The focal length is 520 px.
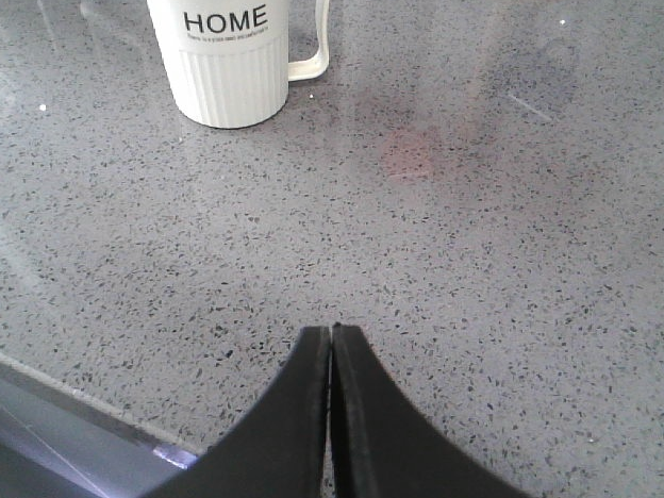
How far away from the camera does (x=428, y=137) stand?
13.23 inches

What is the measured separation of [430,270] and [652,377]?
0.108 m

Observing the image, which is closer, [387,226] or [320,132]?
[387,226]

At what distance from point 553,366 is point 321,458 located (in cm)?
19.6

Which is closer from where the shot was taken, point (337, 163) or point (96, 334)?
point (96, 334)

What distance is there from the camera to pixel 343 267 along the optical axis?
26.9 centimetres

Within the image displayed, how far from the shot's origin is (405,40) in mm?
404

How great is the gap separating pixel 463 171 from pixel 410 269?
8.5cm

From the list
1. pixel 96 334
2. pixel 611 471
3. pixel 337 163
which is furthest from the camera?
pixel 337 163

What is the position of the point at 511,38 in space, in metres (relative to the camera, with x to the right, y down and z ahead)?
(0.141, -0.165, 0.412)

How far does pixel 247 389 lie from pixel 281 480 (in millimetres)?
172

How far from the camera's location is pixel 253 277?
0.863 ft

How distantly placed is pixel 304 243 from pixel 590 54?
0.935 ft

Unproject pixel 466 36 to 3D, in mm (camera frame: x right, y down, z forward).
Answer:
(106, -167, 411)

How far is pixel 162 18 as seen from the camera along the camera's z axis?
28.1cm

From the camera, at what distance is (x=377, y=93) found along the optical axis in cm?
36.1

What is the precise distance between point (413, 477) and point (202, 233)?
9.18 inches

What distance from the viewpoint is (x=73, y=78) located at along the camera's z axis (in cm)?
35.2

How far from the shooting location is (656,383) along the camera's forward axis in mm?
236

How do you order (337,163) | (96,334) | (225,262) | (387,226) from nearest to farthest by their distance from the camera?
1. (96,334)
2. (225,262)
3. (387,226)
4. (337,163)

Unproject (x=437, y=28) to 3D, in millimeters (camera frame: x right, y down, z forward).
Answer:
(84, -176, 417)

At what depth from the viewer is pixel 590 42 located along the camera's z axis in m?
0.412

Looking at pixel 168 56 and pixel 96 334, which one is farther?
pixel 168 56
